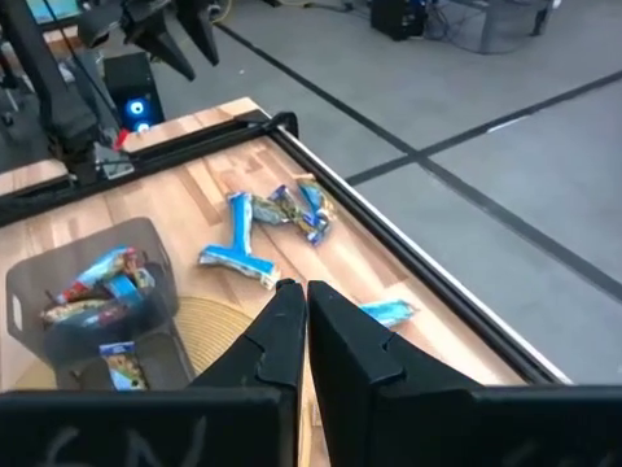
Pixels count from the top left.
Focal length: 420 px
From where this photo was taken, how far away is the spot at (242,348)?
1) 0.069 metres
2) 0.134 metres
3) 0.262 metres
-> 1
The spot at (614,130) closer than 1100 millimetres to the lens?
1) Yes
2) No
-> 2
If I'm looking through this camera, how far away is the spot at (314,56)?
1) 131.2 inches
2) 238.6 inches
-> 1
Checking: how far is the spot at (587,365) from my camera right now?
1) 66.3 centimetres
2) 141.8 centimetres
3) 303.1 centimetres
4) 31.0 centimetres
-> 2
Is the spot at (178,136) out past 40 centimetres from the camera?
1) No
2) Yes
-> 2
